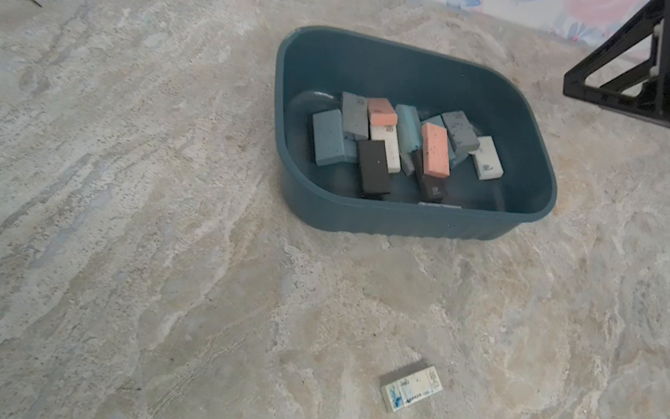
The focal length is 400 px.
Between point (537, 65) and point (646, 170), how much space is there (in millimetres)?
203

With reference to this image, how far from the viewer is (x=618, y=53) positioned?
221 millimetres

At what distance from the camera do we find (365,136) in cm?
35.4

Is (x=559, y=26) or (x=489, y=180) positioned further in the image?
(x=559, y=26)

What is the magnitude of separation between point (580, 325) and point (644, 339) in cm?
8.4

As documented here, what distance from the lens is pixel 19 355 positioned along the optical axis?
24.8cm

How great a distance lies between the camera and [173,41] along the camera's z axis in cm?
37.7

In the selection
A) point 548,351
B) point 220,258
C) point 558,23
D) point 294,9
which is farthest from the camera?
point 558,23

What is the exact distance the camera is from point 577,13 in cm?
58.9

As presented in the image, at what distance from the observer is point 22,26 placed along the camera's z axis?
34.6cm

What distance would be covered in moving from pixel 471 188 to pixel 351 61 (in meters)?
0.162

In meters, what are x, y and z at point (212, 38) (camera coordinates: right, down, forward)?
(-0.110, -0.148, 0.391)

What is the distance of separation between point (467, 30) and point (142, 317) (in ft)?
1.591

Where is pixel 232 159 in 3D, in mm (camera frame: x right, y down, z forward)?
(-79, -37, 336)

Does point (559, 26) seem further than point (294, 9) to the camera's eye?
Yes

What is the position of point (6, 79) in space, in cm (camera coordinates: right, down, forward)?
(-23.0, -8.7, 32.2)

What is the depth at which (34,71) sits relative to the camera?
0.331 metres

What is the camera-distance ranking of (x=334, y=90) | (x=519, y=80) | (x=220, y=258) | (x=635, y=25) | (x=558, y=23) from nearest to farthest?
(x=635, y=25)
(x=220, y=258)
(x=334, y=90)
(x=519, y=80)
(x=558, y=23)

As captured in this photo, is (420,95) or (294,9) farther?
(294,9)

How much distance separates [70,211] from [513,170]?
0.364 m

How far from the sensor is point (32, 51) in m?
0.338

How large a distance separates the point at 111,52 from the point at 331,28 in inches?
7.04

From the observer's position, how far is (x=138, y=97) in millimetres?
342
